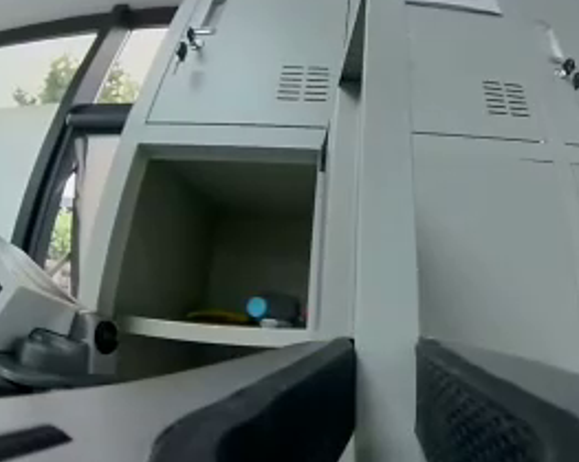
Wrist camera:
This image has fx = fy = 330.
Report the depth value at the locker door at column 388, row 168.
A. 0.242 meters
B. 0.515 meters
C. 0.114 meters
C

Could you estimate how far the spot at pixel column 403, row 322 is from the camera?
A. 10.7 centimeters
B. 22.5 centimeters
A

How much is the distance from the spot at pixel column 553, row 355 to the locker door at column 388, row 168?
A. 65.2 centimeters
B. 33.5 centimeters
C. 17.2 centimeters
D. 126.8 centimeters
B

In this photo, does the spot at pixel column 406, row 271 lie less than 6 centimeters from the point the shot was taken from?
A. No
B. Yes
A

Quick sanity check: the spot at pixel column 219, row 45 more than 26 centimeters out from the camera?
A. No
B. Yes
B

